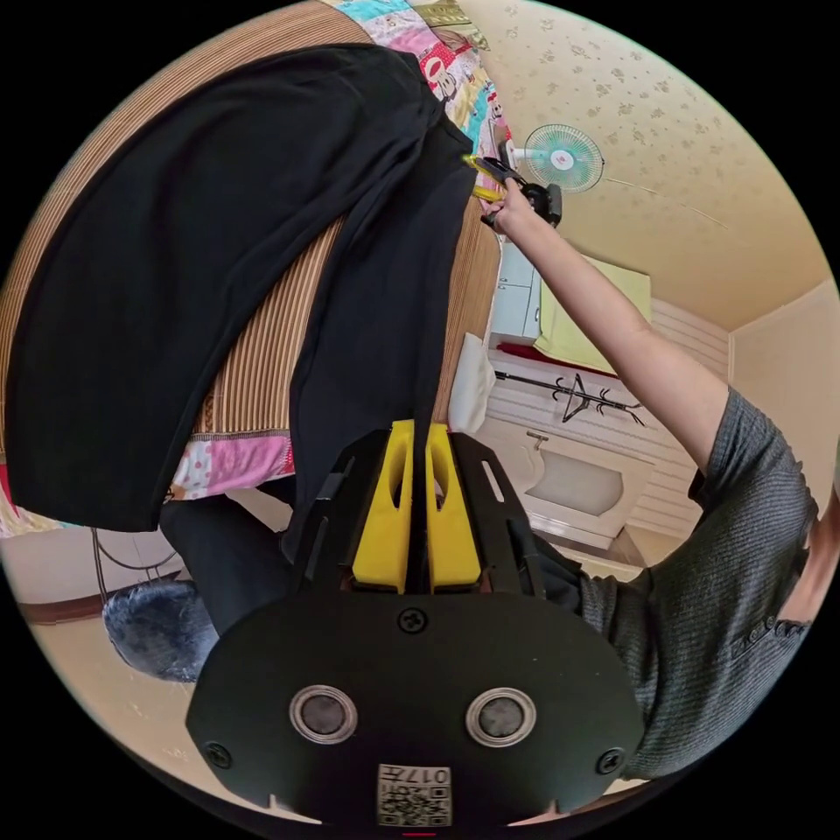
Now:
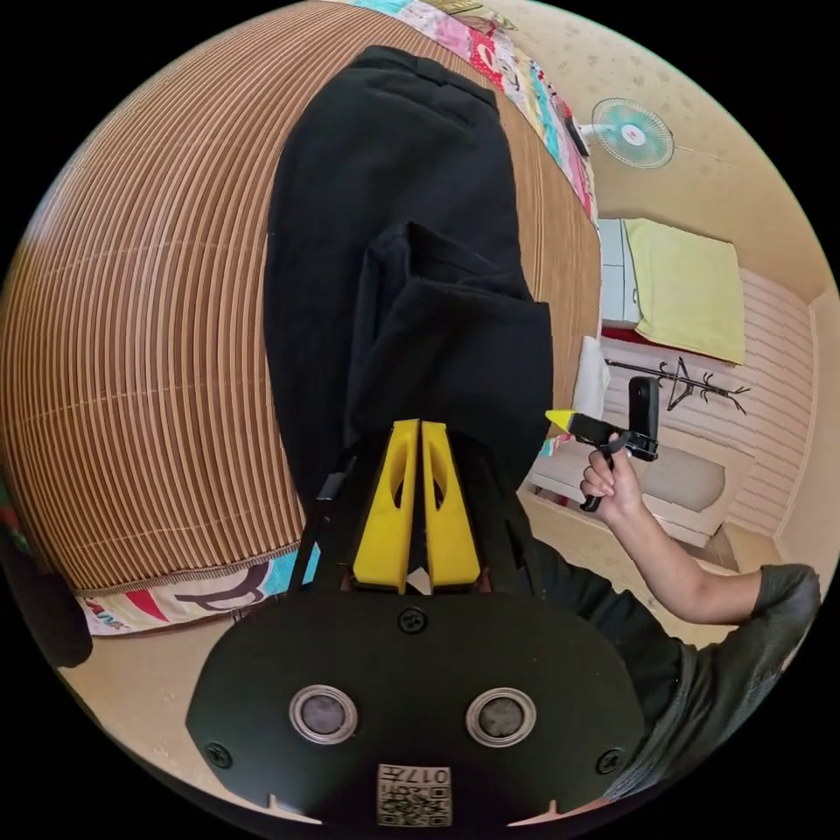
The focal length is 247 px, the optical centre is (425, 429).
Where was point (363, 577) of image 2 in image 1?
on the gripper
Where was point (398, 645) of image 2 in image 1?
on the gripper
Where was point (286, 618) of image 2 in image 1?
on the gripper
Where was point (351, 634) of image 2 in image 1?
on the gripper
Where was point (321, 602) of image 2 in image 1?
on the gripper
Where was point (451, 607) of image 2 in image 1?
on the gripper
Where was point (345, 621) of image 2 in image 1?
on the gripper
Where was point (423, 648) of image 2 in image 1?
on the gripper
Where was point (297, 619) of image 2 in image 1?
on the gripper
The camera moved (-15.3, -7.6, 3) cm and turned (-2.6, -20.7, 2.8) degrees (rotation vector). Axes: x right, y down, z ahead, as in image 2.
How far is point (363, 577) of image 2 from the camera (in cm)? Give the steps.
Same point in image 1: it moves with the camera, so can't triangulate
Depth ~ 6.0 cm
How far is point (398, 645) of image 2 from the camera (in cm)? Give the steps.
Same point in image 1: it moves with the camera, so can't triangulate
Depth ~ 4.1 cm
